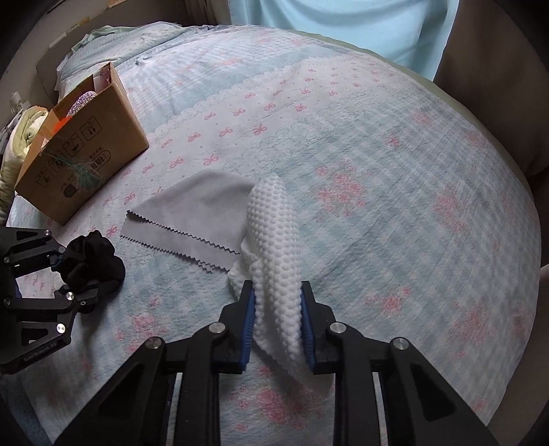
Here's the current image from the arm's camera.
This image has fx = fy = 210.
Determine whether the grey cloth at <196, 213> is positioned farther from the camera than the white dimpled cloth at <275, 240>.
yes
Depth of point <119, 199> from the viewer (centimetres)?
Roughly 17.2 cm.
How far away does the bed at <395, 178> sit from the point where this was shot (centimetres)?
It's roughly 15.9 cm from the lens.
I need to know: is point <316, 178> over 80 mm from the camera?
yes
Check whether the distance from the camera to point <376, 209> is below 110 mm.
no
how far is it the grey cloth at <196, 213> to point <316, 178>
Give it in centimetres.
Around 9.8 cm, point to point.
